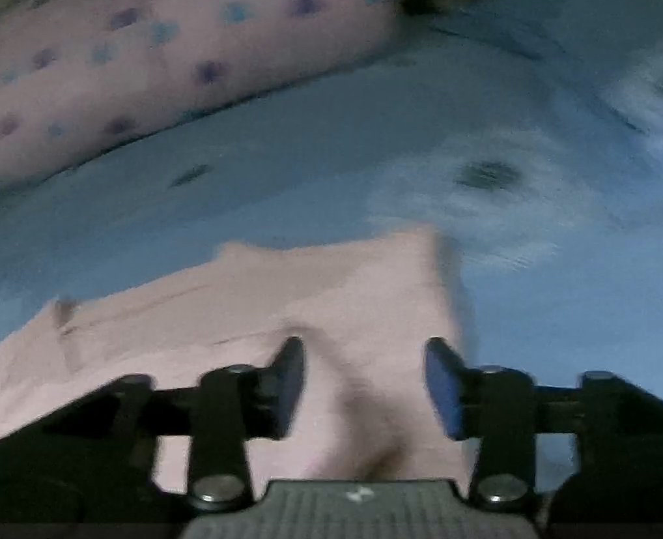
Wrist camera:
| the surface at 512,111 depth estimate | 16.6 inches |
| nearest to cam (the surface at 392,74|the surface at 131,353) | the surface at 131,353 |
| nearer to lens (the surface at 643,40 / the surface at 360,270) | the surface at 360,270 |
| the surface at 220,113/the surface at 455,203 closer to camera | the surface at 455,203 |
